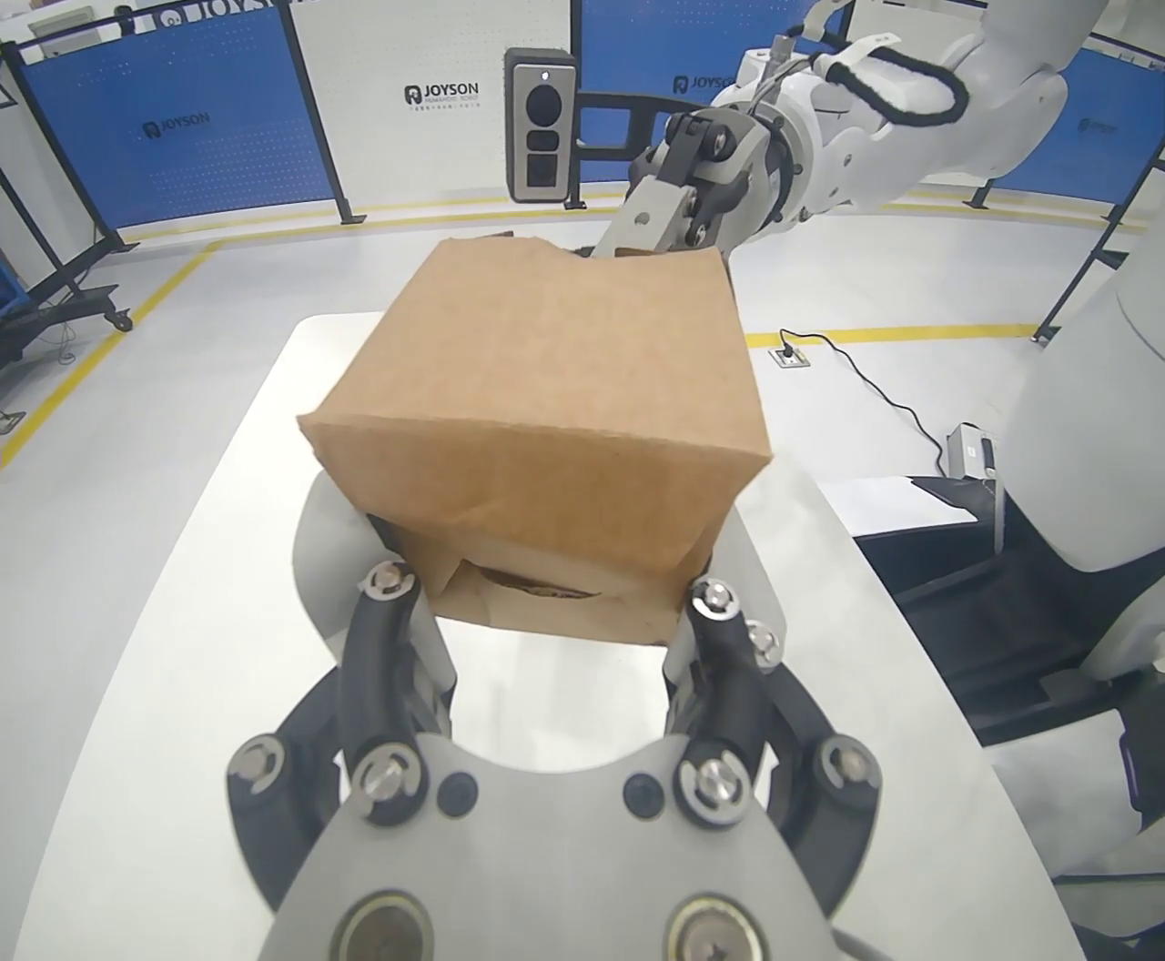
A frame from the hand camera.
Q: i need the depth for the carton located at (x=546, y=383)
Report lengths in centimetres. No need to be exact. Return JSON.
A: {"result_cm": 8}
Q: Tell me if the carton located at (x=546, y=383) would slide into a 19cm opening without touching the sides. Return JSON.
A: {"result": true}
